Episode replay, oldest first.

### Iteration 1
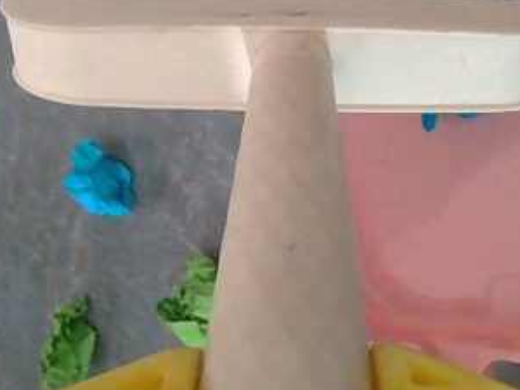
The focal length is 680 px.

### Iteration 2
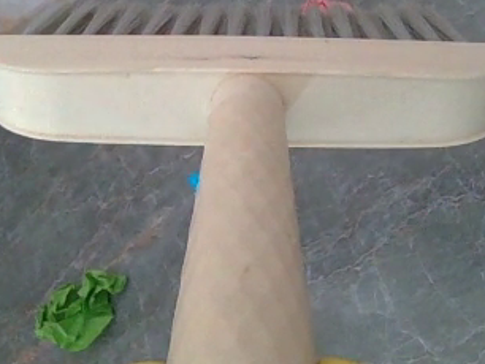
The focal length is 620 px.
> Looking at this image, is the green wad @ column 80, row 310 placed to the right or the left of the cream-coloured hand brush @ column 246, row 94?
left
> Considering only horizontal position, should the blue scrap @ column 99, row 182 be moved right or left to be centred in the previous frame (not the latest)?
right
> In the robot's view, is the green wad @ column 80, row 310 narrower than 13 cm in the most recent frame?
yes
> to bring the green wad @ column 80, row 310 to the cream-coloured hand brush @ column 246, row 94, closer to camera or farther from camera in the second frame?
closer
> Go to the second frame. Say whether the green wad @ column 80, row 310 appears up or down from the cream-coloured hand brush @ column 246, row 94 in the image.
down
